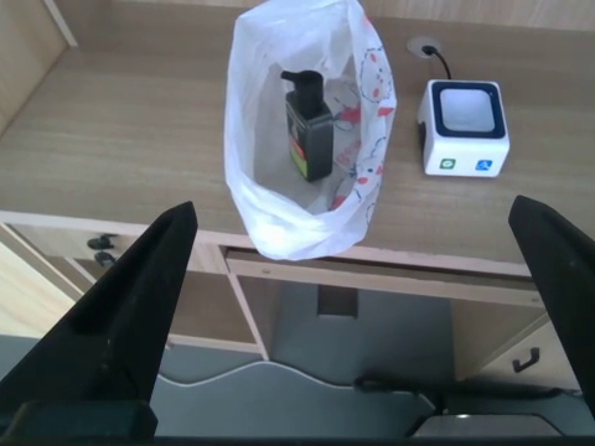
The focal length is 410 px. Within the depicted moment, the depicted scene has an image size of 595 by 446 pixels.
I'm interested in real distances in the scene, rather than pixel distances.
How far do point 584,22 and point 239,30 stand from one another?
0.60m

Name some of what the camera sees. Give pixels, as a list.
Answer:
- bag (303, 197)

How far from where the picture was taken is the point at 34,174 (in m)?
0.55

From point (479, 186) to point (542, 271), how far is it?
1.479 feet

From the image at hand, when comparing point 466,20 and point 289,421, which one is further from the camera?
point 289,421

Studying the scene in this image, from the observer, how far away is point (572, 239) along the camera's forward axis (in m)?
0.10

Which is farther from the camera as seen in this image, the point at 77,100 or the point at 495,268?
the point at 77,100

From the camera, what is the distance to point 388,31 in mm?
716

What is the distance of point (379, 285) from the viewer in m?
0.59

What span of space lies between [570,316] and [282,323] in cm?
111.4

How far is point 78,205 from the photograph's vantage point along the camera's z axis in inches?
20.39

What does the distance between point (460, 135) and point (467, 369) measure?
70.7 centimetres

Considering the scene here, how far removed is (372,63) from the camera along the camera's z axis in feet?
1.72

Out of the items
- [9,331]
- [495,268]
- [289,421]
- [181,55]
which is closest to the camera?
[495,268]

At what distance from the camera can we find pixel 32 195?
0.53 metres

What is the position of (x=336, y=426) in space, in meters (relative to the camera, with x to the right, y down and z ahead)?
(0.098, 0.514, 1.019)

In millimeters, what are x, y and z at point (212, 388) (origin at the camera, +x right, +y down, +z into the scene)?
(-224, 438, 1082)

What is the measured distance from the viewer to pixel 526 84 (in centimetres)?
63.2
